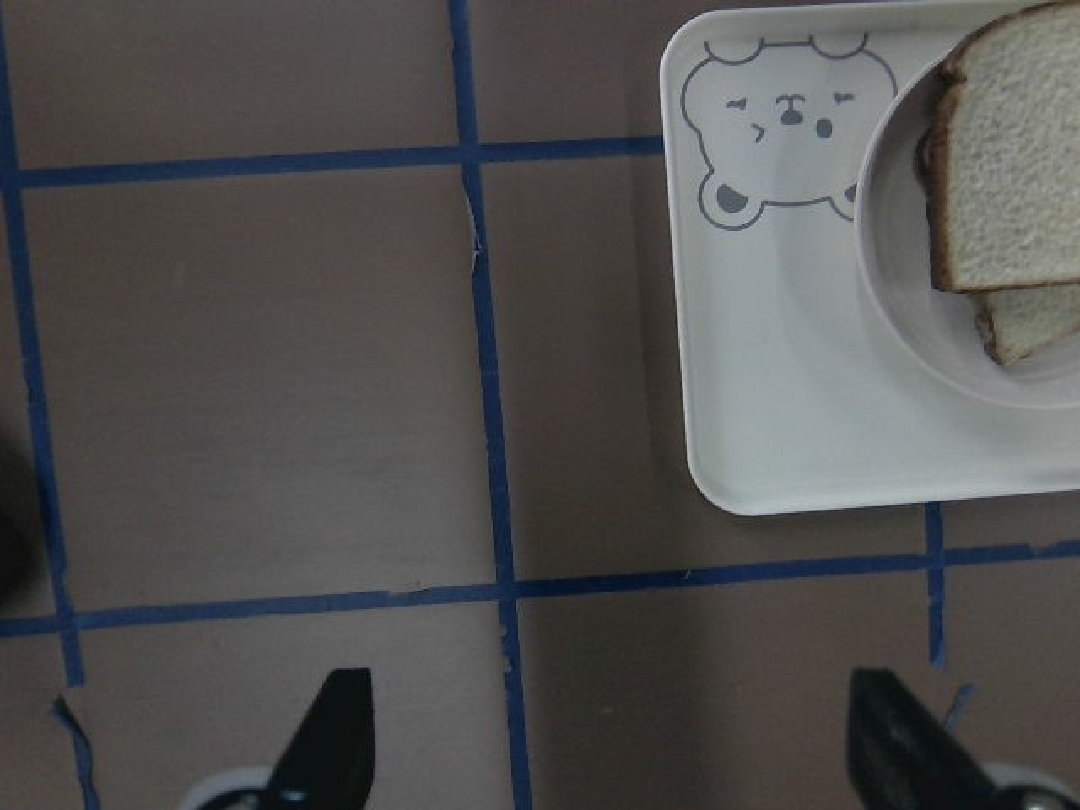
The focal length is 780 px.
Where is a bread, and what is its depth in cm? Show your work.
Position in the image: (1021, 321)
Opposite edges: (1024, 288), (1030, 354)
Span in pixels = √((1030 − 1024)² + (354 − 288)²) = 66 px
Actual span ≈ 3.8 cm
Distance from the camera = focal length × actual span ÷ span in pixels = 780 × 3.8 ÷ 66 = 44.9 cm
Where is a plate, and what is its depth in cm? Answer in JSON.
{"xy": [928, 319], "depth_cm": 43.1}
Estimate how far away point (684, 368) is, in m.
0.421
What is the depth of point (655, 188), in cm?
42.1
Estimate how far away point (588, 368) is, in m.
0.426
